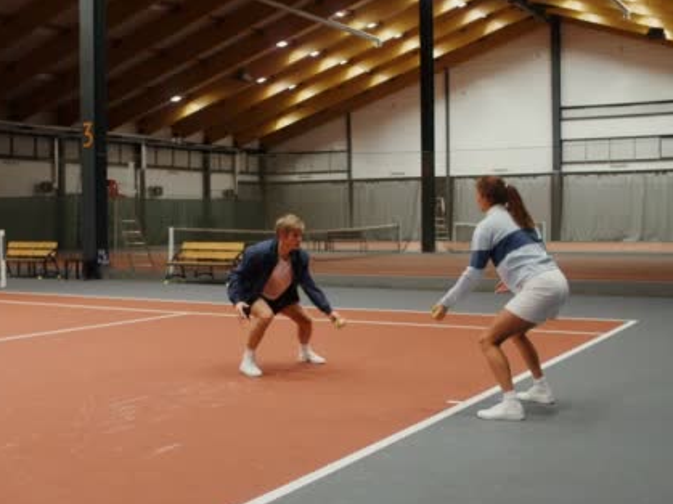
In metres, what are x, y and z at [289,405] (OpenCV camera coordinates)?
(-0.30, 0.98, 5.68)

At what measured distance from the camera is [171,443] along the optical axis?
185 inches

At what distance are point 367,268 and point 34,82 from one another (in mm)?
15013

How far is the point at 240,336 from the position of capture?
29.3ft

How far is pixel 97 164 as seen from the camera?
1607cm

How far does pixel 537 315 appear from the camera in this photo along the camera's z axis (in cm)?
518

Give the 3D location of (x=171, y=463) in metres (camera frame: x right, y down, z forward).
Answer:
(-0.81, 1.04, 4.31)

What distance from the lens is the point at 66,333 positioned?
363 inches

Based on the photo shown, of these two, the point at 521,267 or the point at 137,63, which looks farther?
the point at 137,63

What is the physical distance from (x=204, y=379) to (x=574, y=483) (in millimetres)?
3266

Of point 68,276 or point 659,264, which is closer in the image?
point 68,276

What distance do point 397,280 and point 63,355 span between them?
903 cm

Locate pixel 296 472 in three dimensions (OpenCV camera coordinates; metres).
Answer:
(-0.19, 1.03, 4.15)

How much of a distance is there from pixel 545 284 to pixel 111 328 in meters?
5.77

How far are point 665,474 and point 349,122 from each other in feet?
120

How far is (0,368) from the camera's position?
7.03m

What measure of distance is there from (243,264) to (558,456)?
116 inches

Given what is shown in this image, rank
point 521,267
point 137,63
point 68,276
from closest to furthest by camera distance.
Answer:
point 521,267 < point 68,276 < point 137,63

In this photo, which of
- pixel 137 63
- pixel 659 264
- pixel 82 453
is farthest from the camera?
pixel 137 63

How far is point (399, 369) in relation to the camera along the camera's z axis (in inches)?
276

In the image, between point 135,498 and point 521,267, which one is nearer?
point 135,498

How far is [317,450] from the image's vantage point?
14.9ft

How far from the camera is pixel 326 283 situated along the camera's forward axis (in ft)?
50.7
